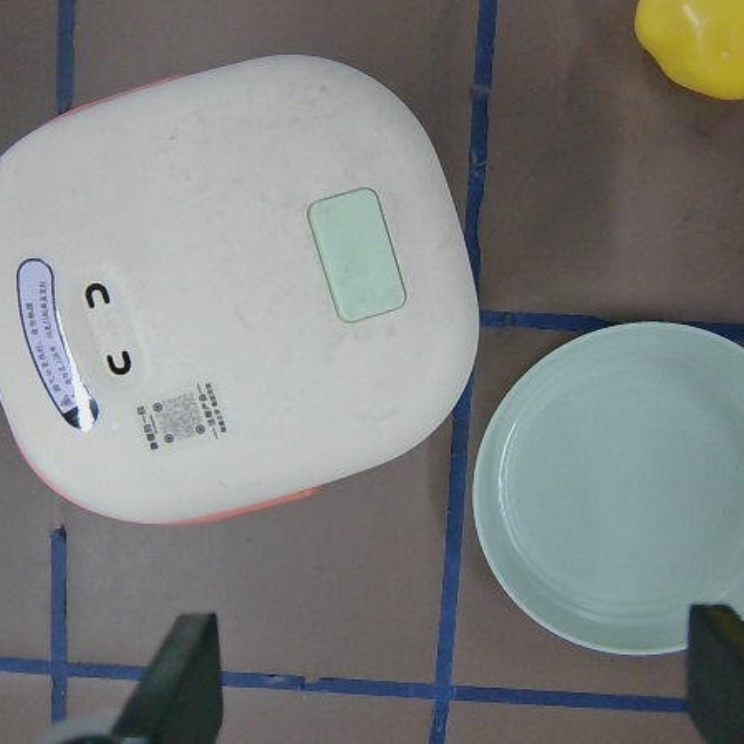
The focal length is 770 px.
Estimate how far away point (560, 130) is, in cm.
44.9
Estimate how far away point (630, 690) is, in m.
0.489
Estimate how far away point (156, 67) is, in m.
0.449
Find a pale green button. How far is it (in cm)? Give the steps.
Pixel: (352, 239)
Opposite edges: (339, 196), (375, 315)
Apparent span = √((375 − 339)² + (315 − 196)²) = 124 px
Actual span ≈ 4.4 cm
Distance = focal length × actual span ÷ apparent span = 770 × 4.4 ÷ 124 = 27.3 cm
